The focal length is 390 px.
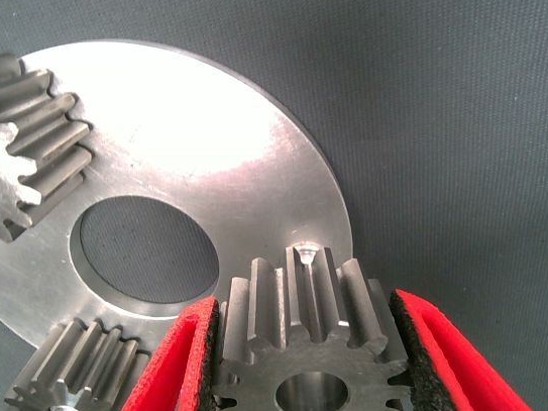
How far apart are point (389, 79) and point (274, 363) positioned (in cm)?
7.8

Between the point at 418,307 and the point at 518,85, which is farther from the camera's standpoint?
the point at 518,85

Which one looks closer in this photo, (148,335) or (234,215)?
(234,215)

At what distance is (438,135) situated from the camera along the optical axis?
4.43 inches

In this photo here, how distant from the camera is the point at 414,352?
77 mm

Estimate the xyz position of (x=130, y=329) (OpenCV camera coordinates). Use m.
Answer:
(-0.054, 0.047, 0.144)

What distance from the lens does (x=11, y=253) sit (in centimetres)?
13.0

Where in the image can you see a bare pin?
[306,257]

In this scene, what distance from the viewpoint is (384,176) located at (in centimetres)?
11.9

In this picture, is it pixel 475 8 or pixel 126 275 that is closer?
pixel 475 8

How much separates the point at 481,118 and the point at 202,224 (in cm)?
8.8

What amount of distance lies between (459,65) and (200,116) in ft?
0.232

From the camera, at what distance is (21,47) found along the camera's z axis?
106mm

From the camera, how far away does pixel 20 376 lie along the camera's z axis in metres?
0.126

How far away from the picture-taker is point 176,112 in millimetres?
106

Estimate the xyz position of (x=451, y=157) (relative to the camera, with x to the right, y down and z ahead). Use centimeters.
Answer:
(5.3, -1.4, 11.5)

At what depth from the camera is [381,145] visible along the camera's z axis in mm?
115

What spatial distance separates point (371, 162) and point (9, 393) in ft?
0.456
